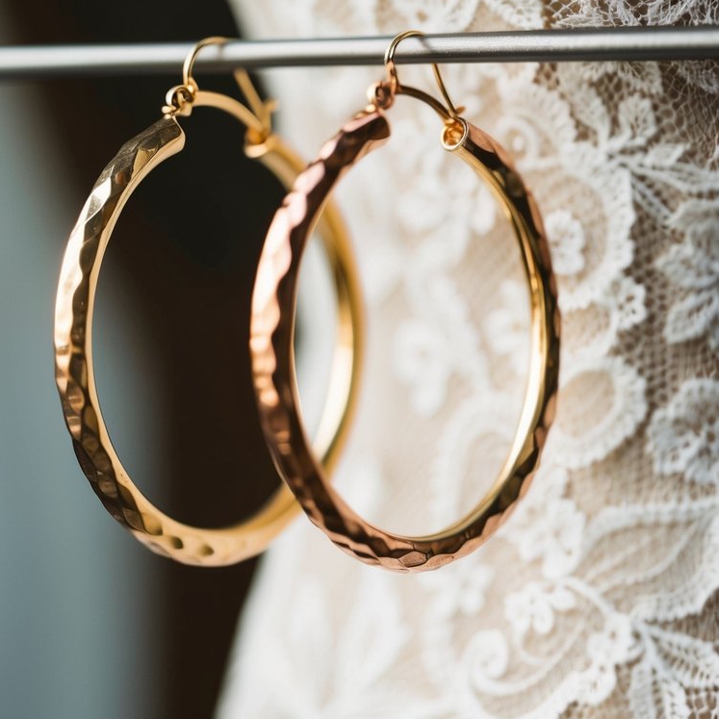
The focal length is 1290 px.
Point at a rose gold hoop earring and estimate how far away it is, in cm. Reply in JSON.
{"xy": [284, 316], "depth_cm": 11.0}
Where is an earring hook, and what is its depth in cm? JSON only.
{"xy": [442, 109], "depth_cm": 12.1}
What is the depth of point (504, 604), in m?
0.148
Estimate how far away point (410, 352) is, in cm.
16.6
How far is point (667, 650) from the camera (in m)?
0.135
